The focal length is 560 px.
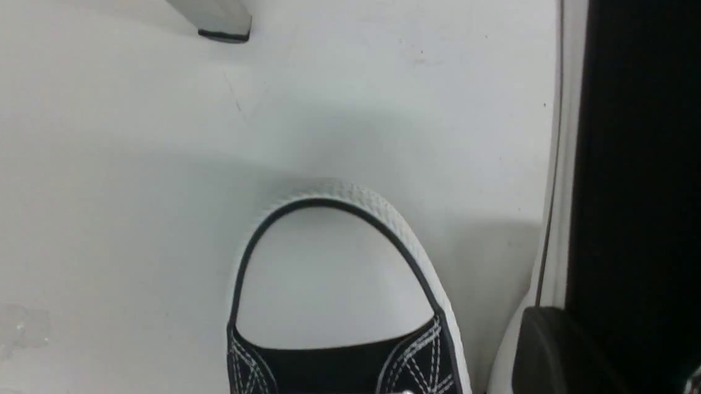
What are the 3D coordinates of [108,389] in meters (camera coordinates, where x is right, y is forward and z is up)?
(-0.106, 0.244, -0.085)

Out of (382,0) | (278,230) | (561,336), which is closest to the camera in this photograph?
(561,336)

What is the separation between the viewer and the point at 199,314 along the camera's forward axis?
9.59 inches

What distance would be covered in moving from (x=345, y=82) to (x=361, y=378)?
0.124 meters

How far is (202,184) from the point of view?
0.243 metres

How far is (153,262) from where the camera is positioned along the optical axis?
0.800ft

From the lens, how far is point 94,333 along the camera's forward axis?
0.802ft

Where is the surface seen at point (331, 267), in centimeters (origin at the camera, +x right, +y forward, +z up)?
(-0.7, 19.2, -2.5)

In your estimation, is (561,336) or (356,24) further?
(356,24)

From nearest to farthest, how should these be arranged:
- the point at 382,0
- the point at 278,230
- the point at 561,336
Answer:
1. the point at 561,336
2. the point at 278,230
3. the point at 382,0

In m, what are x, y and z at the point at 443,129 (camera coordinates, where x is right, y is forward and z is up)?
(0.040, 0.241, 0.029)

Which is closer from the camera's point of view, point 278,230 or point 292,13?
point 278,230

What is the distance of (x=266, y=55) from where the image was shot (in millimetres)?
242

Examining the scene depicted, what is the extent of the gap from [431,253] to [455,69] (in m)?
0.080

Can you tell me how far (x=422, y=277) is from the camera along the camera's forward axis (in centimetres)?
20.0

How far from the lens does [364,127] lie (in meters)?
0.242

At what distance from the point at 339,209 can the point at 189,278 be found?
0.087 metres

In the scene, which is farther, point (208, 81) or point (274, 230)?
point (208, 81)

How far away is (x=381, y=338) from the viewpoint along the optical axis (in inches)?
7.38

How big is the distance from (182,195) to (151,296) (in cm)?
4.7

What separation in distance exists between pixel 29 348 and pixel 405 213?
0.176 metres

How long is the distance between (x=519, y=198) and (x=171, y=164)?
0.151 metres

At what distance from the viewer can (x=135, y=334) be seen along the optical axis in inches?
9.61
